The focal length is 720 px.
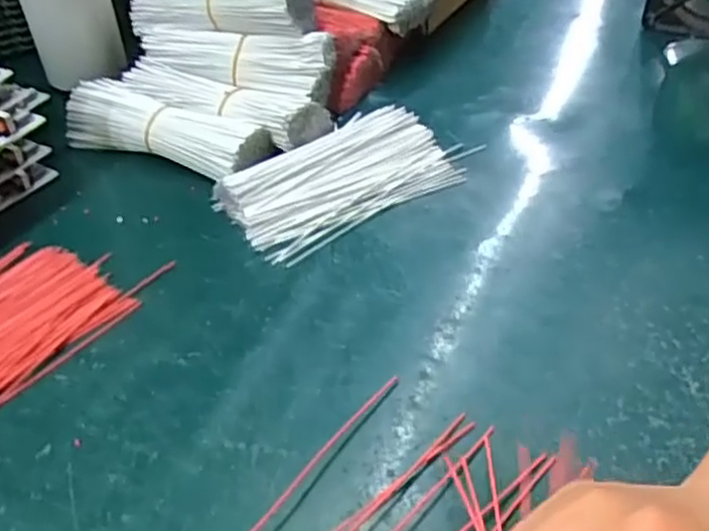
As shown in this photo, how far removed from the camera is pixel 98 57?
0.541m

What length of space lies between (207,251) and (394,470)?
18.0cm

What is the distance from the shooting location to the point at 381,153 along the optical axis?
474mm

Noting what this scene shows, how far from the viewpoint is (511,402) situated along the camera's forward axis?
0.330 m

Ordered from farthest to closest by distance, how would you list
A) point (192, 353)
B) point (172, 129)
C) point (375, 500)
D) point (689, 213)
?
point (172, 129)
point (689, 213)
point (192, 353)
point (375, 500)

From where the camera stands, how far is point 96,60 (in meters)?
0.541

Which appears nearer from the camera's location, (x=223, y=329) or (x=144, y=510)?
(x=144, y=510)

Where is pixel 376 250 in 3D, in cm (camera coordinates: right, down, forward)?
(1.2, -0.8, 41.3)

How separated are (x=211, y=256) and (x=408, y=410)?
0.157 meters

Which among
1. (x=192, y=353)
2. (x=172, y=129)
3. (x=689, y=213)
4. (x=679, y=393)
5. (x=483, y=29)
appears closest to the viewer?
(x=679, y=393)

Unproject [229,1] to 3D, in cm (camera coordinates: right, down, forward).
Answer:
(-8.7, -18.3, 49.5)

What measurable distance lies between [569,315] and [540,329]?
0.019 meters

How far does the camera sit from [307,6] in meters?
0.502

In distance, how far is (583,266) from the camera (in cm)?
39.9

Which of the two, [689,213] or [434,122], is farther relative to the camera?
[434,122]

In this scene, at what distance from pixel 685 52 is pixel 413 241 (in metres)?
0.316

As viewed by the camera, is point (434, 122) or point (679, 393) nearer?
point (679, 393)

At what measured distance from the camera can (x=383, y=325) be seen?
1.219 ft

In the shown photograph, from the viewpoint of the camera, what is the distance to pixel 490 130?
1.624 feet

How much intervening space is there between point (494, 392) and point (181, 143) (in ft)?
0.863

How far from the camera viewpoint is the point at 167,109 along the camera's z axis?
1.575 feet

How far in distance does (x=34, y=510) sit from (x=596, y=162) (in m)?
0.368

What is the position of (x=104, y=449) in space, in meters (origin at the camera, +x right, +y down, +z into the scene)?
(-0.112, 0.082, 0.321)
